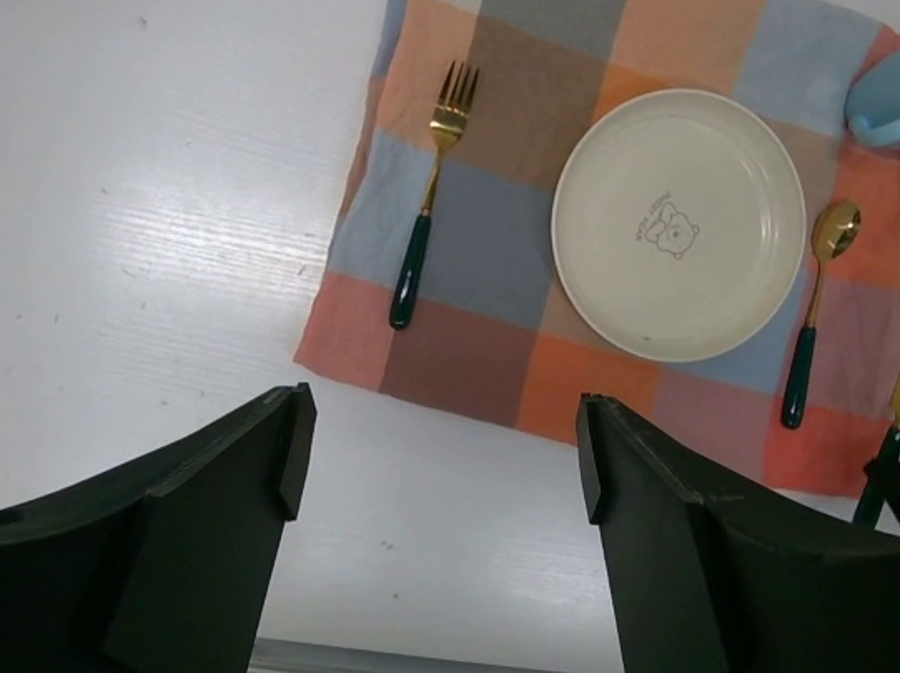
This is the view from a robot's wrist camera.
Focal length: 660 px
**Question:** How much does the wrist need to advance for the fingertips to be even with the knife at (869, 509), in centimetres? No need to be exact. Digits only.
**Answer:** 11

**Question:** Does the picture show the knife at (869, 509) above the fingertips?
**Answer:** no

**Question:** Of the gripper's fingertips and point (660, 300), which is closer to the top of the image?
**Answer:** point (660, 300)

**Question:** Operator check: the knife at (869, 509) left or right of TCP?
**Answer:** right

